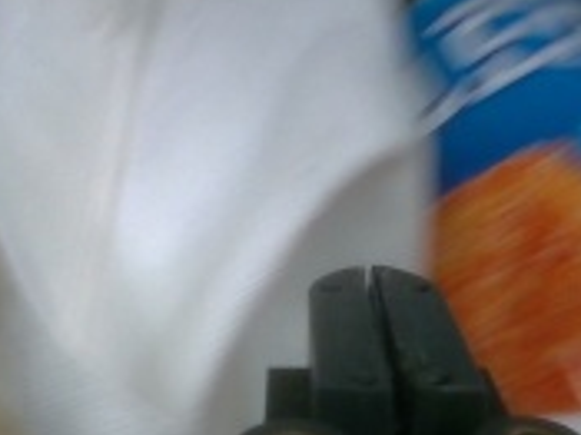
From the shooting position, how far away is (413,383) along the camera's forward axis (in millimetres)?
76

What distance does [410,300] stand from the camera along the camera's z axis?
0.10 metres

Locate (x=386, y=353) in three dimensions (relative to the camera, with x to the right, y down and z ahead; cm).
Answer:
(1.1, 1.6, 8.4)

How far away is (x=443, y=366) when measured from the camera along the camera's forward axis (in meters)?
0.08

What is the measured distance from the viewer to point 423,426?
0.07 meters

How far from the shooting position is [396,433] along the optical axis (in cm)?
7.6

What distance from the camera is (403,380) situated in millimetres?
78

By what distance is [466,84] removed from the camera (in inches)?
8.22

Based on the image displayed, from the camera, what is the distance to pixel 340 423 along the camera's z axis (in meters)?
0.07

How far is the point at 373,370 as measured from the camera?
3.08 inches
